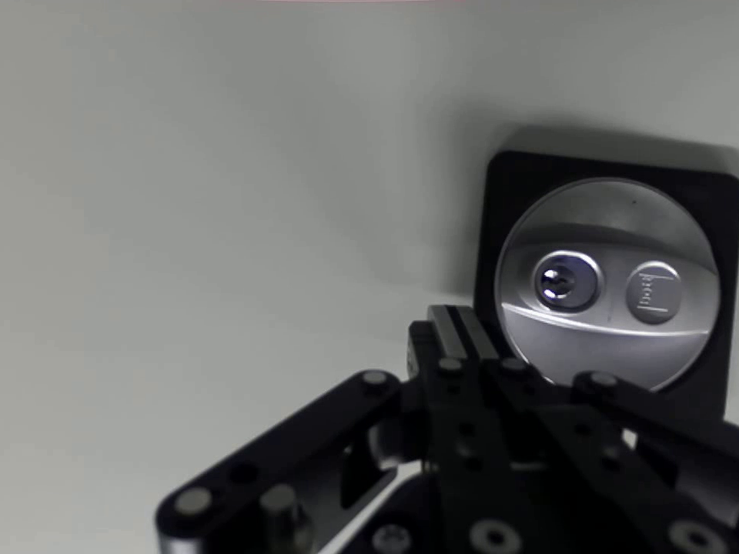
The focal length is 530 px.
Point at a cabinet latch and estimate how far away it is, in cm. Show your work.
Pixel: (605, 285)
Endpoints: (477, 268), (735, 296)
Apparent span = √((735 − 477)² + (296 − 268)²) = 260 px
True span ≈ 8.7 cm
Depth = focal length × true span ÷ apparent span = 530 × 8.7 ÷ 260 = 17.7 cm
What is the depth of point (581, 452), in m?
0.091
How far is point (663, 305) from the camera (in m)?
0.173
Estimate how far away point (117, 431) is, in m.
0.199
